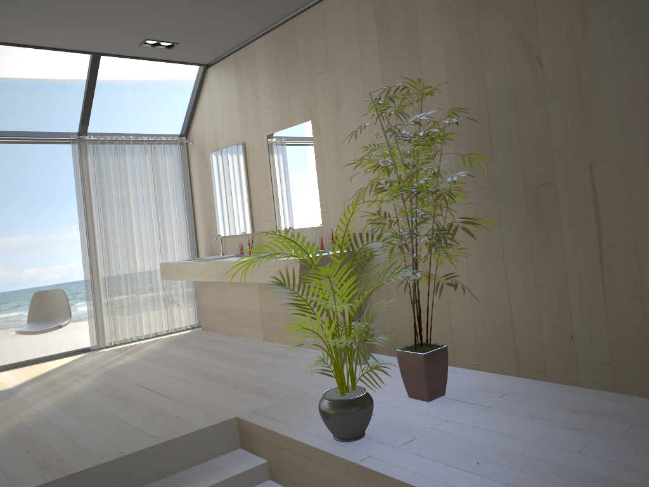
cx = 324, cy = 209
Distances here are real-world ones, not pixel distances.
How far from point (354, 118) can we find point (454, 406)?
2.17m

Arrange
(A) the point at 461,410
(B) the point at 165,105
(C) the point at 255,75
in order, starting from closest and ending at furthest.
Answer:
(A) the point at 461,410 → (C) the point at 255,75 → (B) the point at 165,105

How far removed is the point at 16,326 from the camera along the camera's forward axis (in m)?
14.0

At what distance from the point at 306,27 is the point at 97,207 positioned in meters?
2.71

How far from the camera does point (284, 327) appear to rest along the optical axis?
4.81m

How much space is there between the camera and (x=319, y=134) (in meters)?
4.49

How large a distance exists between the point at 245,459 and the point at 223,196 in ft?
10.4

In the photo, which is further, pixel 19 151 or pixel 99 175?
pixel 19 151

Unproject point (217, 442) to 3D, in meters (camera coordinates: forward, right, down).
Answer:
(2.99, -0.57, 1.24)

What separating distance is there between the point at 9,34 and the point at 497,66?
3751 millimetres

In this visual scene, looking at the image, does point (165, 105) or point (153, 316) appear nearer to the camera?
point (153, 316)

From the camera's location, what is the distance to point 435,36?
11.6 ft

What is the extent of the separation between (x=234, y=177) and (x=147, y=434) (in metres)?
2.96

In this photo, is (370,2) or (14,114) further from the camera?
(14,114)

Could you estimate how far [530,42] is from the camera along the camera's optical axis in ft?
10.0

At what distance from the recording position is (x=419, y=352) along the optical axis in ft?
9.80

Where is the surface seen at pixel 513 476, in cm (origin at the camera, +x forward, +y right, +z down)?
(208, 70, 99)

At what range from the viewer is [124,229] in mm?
5664

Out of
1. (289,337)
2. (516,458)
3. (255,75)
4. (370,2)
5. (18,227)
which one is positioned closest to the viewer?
(516,458)

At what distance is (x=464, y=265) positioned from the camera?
349 centimetres

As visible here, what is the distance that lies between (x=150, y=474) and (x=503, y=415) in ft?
5.70

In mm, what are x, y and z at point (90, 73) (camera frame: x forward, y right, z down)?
(5199, -2164, -1259)

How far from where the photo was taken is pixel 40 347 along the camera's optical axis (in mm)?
14230
